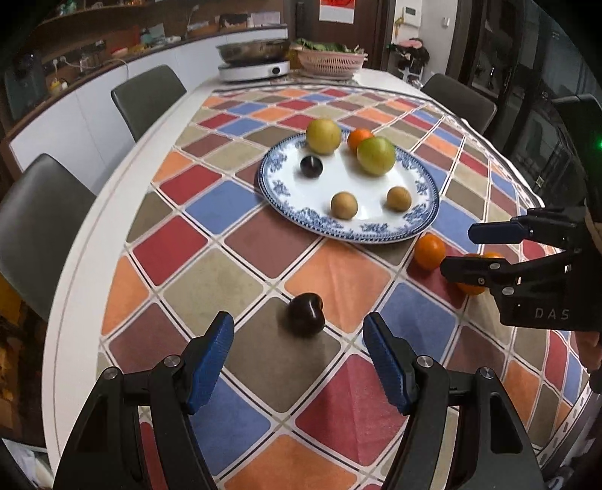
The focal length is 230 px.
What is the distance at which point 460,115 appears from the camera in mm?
526

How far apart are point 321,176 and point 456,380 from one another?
245 mm

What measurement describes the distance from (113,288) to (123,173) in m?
0.240

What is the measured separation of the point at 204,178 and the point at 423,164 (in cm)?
31.5

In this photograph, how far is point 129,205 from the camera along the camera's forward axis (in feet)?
0.802

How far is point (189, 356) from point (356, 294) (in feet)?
0.445

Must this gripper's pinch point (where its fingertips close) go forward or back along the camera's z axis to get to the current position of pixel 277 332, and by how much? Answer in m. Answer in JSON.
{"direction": "forward", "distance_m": 0.032}

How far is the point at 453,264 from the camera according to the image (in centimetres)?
13.2

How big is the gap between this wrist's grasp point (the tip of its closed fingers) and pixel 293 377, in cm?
5.0

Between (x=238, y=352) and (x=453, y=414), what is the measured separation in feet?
0.577

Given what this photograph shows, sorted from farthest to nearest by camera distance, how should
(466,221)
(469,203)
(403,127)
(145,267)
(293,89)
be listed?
(293,89), (403,127), (469,203), (466,221), (145,267)

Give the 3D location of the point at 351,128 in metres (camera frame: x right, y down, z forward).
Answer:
(0.092, -0.220, 0.350)

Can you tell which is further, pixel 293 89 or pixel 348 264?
pixel 293 89

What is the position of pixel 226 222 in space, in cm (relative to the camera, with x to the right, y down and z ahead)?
(-7.2, -3.3, 22.3)

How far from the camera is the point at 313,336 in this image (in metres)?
0.161

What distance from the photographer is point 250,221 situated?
22.4cm

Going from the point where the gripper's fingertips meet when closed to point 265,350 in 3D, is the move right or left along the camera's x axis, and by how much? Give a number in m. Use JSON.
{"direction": "left", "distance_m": 0.023}

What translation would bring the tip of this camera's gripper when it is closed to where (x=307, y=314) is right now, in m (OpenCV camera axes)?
(0.006, 0.003, 0.018)

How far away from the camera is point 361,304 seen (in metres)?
0.175

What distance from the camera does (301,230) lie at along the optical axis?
0.217 m

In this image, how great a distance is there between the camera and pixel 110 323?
0.156 m

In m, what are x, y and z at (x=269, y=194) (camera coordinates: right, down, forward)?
(-0.029, -0.062, 0.227)

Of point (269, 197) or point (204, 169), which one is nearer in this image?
point (269, 197)

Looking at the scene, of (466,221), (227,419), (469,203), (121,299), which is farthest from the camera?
(469,203)

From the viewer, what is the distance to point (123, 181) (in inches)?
10.98

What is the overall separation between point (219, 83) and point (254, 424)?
0.884m

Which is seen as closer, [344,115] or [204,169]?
[204,169]
